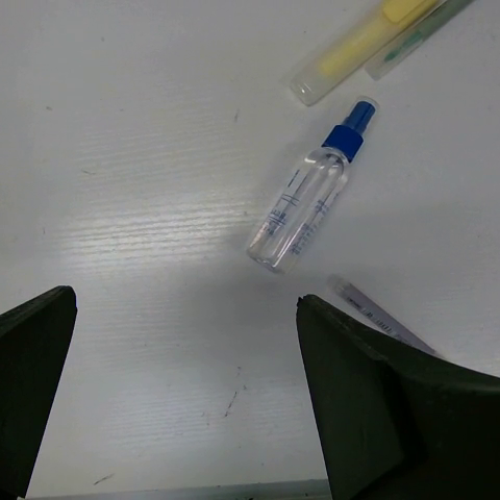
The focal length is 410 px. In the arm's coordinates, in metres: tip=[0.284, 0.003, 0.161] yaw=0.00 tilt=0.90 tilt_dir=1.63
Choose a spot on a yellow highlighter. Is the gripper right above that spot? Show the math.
Yellow highlighter: pixel (393, 16)
Going straight down, the gripper lands at: (207, 279)
Offset right in the image ≈ 0.124 m
Offset up in the image ≈ 0.177 m
Image right, in the arm's axes = (cos(yaw), sin(yaw)) = (cos(0.00), sin(0.00)) = (1.000, 0.000)
Image up, in the arm's axes = (-sin(yaw), cos(yaw)) = (0.000, 1.000)
Move = offset right × image right + offset up × image up = 0.124 × (1.000, 0.000) + 0.177 × (0.000, 1.000) = (0.124, 0.177) m
Goal = tip + move = (0.284, 0.003) + (0.124, 0.177) = (0.408, 0.180) m
Distance to move = √(0.124² + 0.177²) = 0.216 m
Lined up (within 0.02 m)? 0.216 ≥ 0.02, so no
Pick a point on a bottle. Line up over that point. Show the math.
Bottle: pixel (284, 234)
Going straight down, the gripper lands at: (207, 279)
Offset right in the image ≈ 0.053 m
Offset up in the image ≈ 0.031 m
Image right, in the arm's axes = (cos(yaw), sin(yaw)) = (cos(0.00), sin(0.00)) = (1.000, 0.000)
Image up, in the arm's axes = (-sin(yaw), cos(yaw)) = (0.000, 1.000)
Move = offset right × image right + offset up × image up = 0.053 × (1.000, 0.000) + 0.031 × (0.000, 1.000) = (0.053, 0.031) m
Goal = tip + move = (0.284, 0.003) + (0.053, 0.031) = (0.337, 0.034) m
Distance to move = √(0.053² + 0.031²) = 0.061 m
Lined up before the move (within 0.02 m)? 0.061 ≥ 0.02, so no
